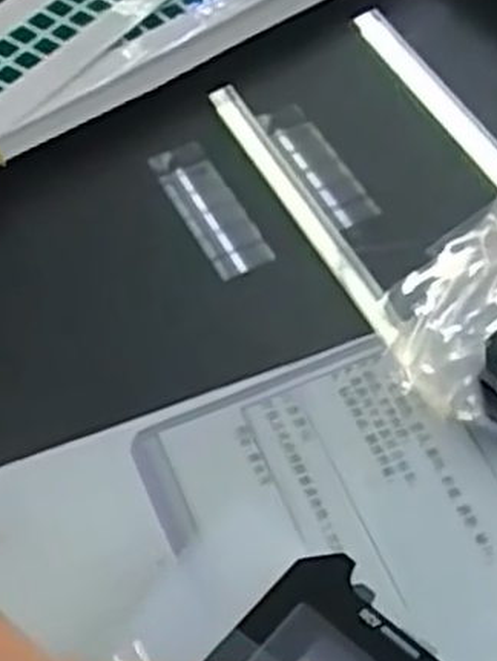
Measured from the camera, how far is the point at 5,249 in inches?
15.31

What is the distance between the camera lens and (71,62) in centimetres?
39.1

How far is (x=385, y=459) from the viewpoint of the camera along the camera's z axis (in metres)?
0.308

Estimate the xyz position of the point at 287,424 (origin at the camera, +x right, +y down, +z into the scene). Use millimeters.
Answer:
(13, 30, 316)

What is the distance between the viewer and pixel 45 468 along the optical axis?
31.8 cm

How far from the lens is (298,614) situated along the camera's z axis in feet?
0.818

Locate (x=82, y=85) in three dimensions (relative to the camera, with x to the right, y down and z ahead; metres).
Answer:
(-0.061, -0.090, 0.383)

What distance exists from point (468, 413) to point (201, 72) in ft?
0.604

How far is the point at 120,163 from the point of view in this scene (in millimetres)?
397

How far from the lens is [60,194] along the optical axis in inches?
15.43

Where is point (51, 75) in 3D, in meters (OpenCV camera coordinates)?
(-0.072, -0.094, 0.387)

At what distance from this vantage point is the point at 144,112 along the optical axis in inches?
15.52

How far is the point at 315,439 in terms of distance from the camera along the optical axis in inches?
12.31

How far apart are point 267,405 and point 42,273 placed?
0.127 metres
